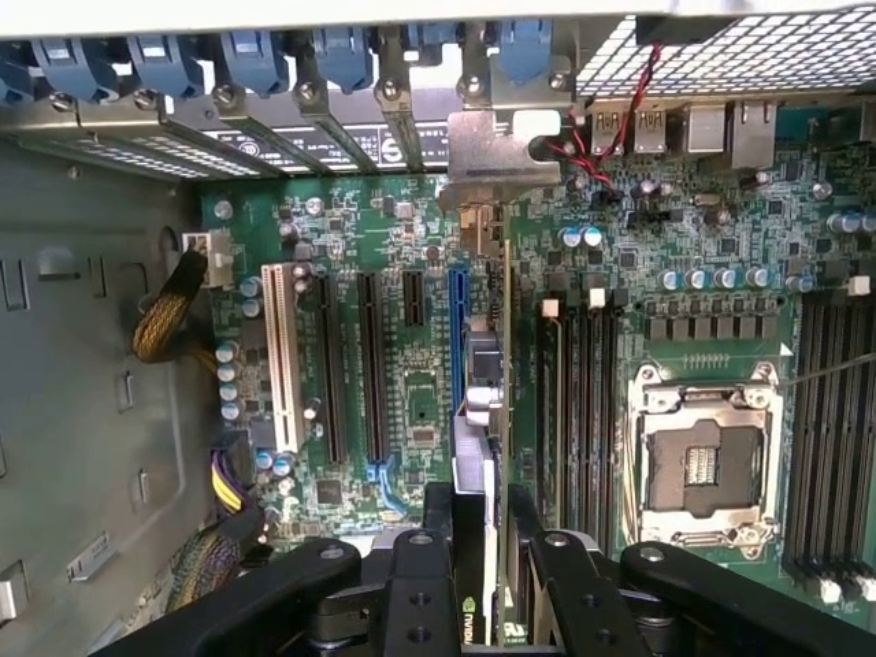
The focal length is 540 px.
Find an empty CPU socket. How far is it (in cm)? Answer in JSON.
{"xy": [706, 467], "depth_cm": 26.0}
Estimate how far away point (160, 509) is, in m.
0.215
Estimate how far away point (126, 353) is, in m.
0.195
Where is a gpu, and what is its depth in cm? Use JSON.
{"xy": [481, 409], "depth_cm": 16.4}
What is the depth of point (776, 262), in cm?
24.5
